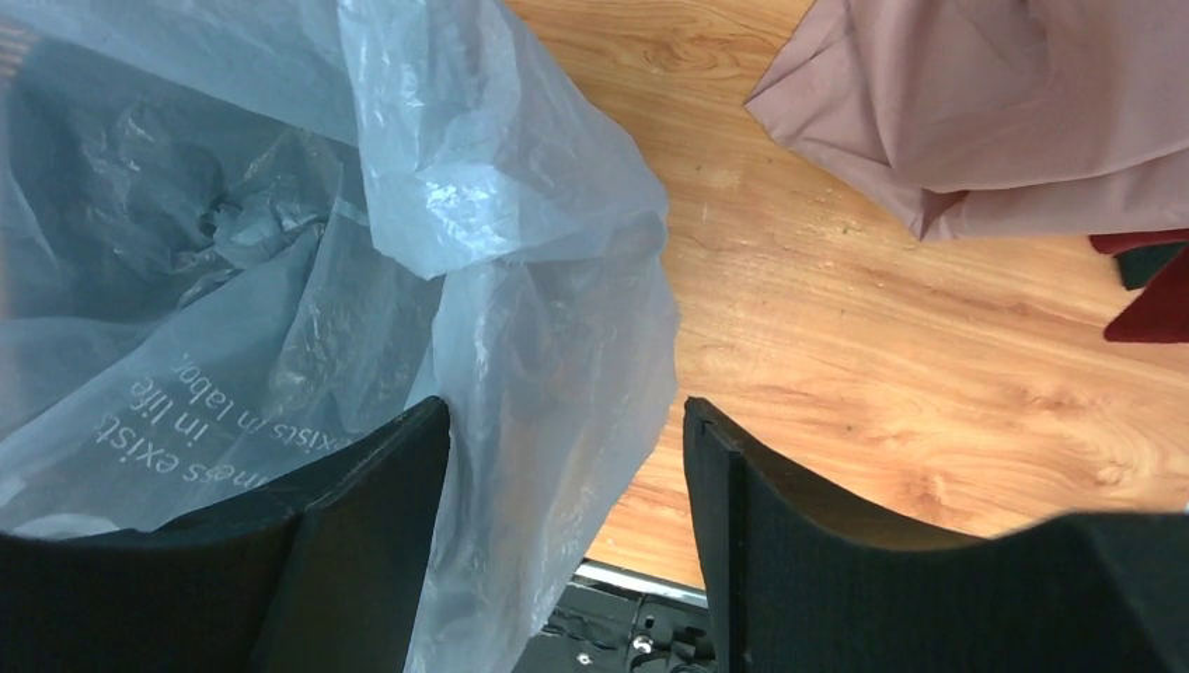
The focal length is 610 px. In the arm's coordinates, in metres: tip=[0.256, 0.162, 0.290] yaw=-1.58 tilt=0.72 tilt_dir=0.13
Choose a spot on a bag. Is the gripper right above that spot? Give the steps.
Bag: pixel (333, 209)
Where the gripper would land: (565, 411)
Error right in the picture: about -0.158 m
Error up in the picture: about 0.059 m
Picture right, in the arm's axes = (cos(yaw), sin(yaw)) = (cos(-1.58), sin(-1.58)) = (-0.009, -1.000)
Picture up, in the arm's axes = (-sin(yaw), cos(yaw)) = (1.000, -0.009)
Move = error right * picture right + error up * picture up = -0.158 * (-0.009, -1.000) + 0.059 * (1.000, -0.009) = (0.060, 0.157) m
Target = tip + move = (0.256, 0.162) + (0.060, 0.157) = (0.316, 0.319) m
Length of the move = sqrt(0.060^2 + 0.157^2) = 0.168 m
Lined up (within 0.02 m)? 0.168 >= 0.02, so no
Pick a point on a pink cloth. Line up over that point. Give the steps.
Pink cloth: pixel (993, 112)
Where the gripper would land: (565, 411)
Error right in the picture: about 0.186 m
Error up in the picture: about 0.107 m
Picture right, in the arm's axes = (cos(yaw), sin(yaw)) = (cos(-1.58), sin(-1.58)) = (-0.009, -1.000)
Picture up, in the arm's axes = (-sin(yaw), cos(yaw)) = (1.000, -0.009)
Move = error right * picture right + error up * picture up = 0.186 * (-0.009, -1.000) + 0.107 * (1.000, -0.009) = (0.105, -0.187) m
Target = tip + move = (0.256, 0.162) + (0.105, -0.187) = (0.361, -0.025) m
Length of the move = sqrt(0.105^2 + (-0.187)^2) = 0.214 m
Already lined up (within 0.02 m)? 0.214 >= 0.02, so no
